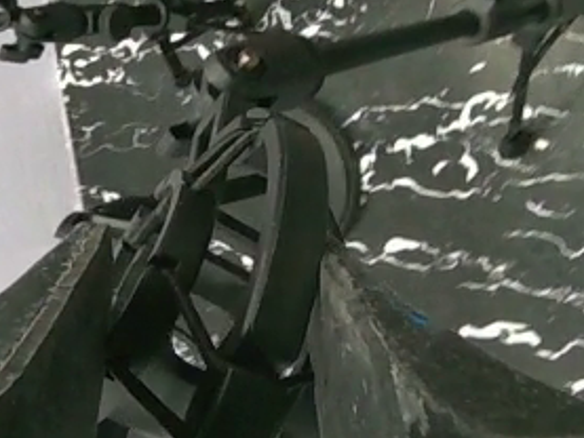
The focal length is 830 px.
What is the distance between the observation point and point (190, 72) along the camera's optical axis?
651 millimetres

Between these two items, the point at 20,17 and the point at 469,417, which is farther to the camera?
the point at 20,17

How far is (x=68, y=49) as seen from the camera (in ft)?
2.43

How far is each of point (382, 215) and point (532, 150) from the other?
117mm

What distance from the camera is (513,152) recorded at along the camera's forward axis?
0.51m

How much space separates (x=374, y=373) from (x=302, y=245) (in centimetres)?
5.3

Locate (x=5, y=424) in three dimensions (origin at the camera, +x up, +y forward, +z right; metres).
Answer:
(-0.018, 0.072, -0.025)

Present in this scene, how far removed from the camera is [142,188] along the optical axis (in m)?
0.72

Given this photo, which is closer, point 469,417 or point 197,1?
point 469,417

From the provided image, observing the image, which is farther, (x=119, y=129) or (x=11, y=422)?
(x=119, y=129)

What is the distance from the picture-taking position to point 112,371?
136 mm

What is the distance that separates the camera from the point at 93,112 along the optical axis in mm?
737

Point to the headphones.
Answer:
(266, 239)

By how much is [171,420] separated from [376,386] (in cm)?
6.2

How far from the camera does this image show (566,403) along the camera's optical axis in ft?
0.25

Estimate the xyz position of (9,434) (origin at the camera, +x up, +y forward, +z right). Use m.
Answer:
(-0.019, 0.072, -0.025)

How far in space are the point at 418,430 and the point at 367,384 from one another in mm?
19

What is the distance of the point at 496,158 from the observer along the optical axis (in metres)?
0.52
